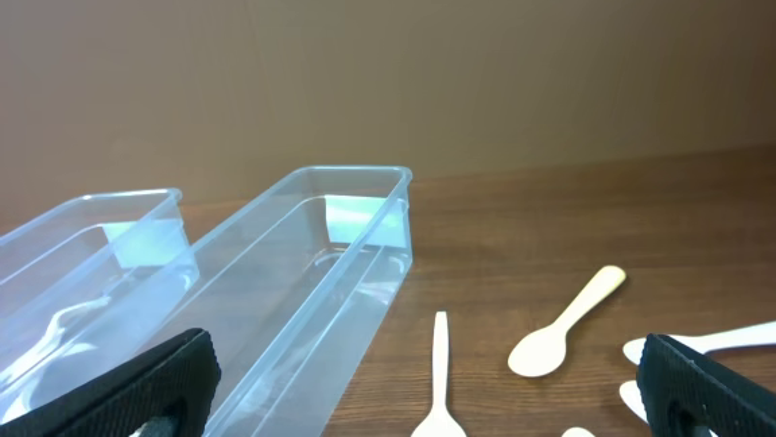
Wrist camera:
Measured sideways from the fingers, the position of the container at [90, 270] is 275 mm left.
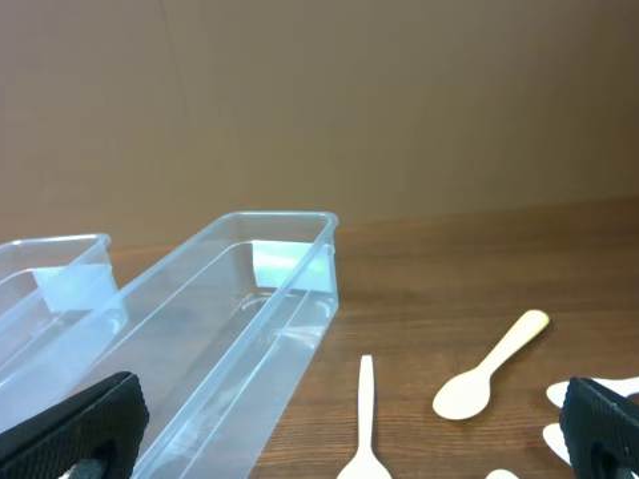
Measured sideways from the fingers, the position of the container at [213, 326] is 139 mm left.
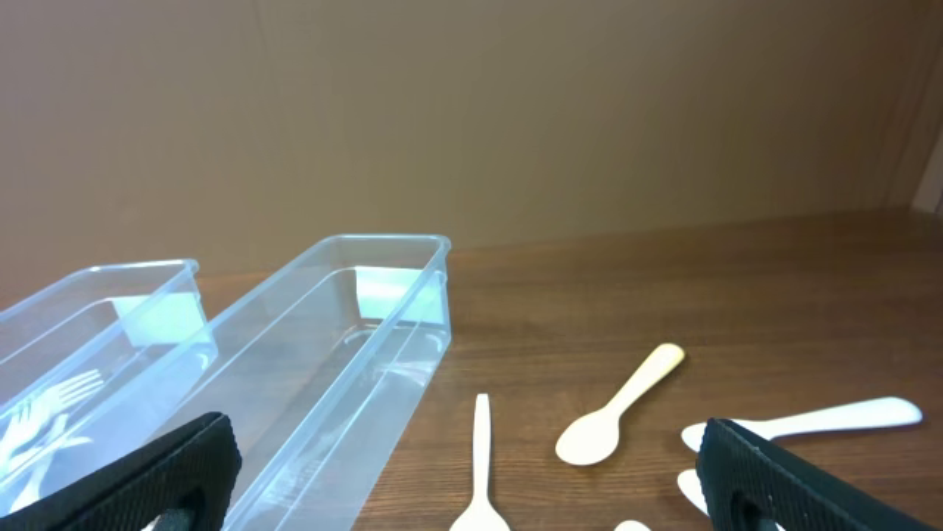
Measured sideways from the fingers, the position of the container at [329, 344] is 131 mm left.
